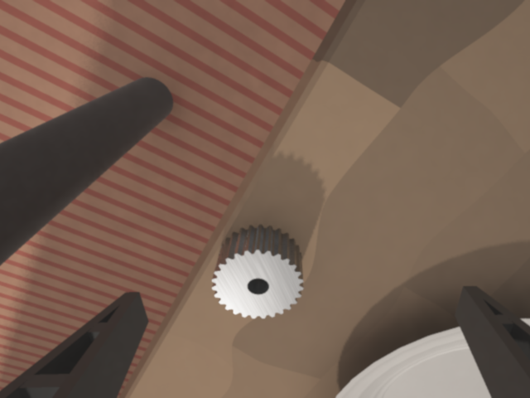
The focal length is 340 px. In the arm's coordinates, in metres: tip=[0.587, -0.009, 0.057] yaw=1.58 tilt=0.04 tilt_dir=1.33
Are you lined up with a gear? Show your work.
Gear: pixel (258, 261)
Where the gripper would land: (297, 219)
Error right in the picture: about -0.015 m
Error up in the picture: about -0.007 m
Picture right, in the arm's axes = (cos(yaw), sin(yaw)) = (cos(1.58), sin(1.58)) = (-0.009, 1.000)
Picture up, in the arm's axes = (-sin(yaw), cos(yaw)) = (-1.000, -0.009)
Move = error right * picture right + error up * picture up = -0.015 * (-0.009, 1.000) + (-0.007) * (-1.000, -0.009) = (0.007, -0.015) m
New position = tip + move = (0.587, -0.009) + (0.007, -0.015) = (0.594, -0.024) m
Distance to move = sqrt(0.007^2 + (-0.015)^2) = 0.017 m
Lined up (within 0.02 m)? 0.017 < 0.02, so yes
